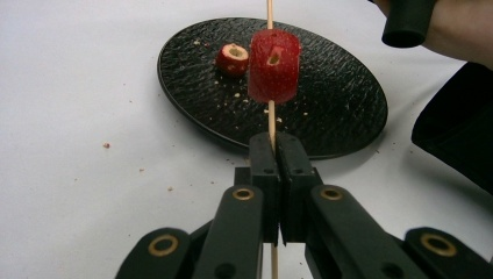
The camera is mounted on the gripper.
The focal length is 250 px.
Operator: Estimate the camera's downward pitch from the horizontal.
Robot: 47°.
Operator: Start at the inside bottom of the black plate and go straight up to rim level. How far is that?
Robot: 1.5 cm.
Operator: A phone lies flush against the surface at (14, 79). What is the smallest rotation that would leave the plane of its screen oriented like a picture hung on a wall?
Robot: 90°.
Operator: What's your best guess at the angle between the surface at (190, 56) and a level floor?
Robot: 19°.
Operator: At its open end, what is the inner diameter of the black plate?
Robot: 19.2 cm.
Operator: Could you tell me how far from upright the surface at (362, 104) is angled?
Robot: 73°.
